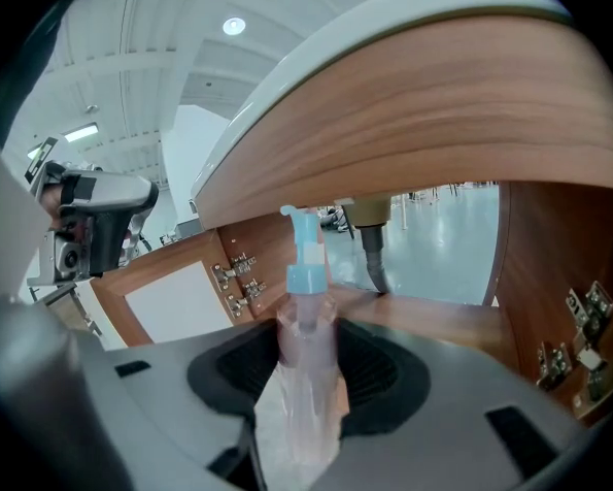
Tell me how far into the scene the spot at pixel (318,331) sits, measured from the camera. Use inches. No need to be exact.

3

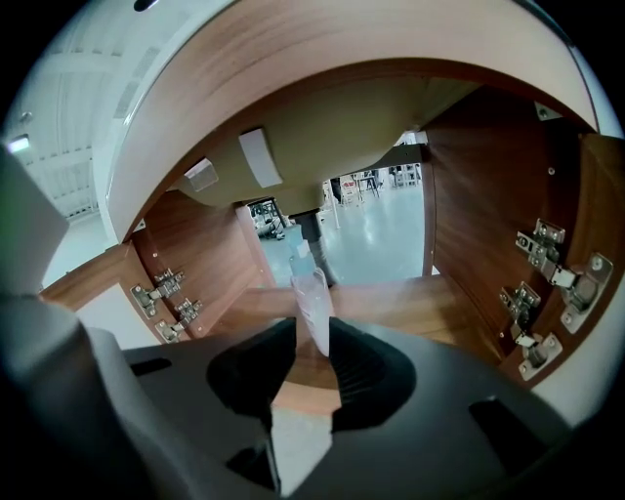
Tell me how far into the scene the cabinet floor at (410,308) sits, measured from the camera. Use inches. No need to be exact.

9

